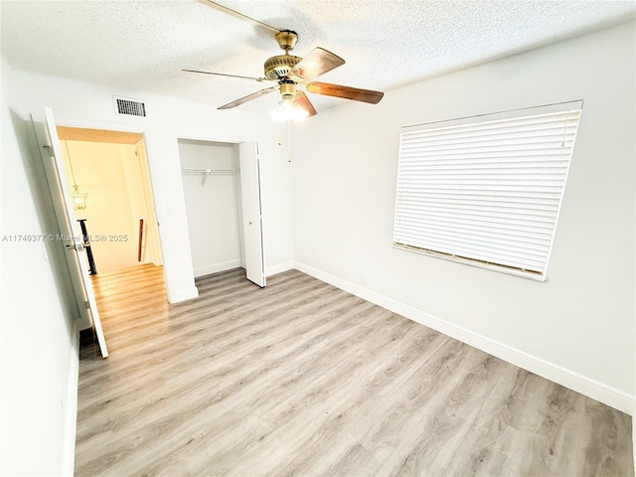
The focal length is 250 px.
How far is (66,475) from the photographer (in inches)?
52.1

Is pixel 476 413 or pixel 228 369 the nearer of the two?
pixel 476 413

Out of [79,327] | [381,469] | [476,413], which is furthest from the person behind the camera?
[79,327]

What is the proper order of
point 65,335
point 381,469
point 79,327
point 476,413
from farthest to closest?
point 79,327 > point 65,335 > point 476,413 > point 381,469

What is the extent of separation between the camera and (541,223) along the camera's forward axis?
195 cm

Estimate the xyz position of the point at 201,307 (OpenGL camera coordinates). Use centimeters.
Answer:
(-148, -87, -320)

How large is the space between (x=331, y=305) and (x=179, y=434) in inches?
78.0

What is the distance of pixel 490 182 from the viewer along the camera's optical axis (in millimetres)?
2148

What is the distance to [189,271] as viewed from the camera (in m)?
3.41

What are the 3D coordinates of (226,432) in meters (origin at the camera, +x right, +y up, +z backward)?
(-0.60, -1.26, -1.64)

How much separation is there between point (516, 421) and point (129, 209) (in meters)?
6.50

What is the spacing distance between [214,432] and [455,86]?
329cm

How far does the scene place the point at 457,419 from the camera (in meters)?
1.73

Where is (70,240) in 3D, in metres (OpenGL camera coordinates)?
(-2.40, -0.02, -2.44)

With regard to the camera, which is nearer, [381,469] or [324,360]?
[381,469]

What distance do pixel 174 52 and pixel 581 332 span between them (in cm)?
369

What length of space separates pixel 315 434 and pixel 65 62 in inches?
133

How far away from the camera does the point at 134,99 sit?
108 inches

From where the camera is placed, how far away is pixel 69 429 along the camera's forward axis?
1.55 m

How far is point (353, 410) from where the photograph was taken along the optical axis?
1792 millimetres

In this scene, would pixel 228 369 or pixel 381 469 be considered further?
pixel 228 369

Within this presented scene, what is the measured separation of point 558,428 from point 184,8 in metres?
3.46

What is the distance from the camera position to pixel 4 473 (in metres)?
0.80
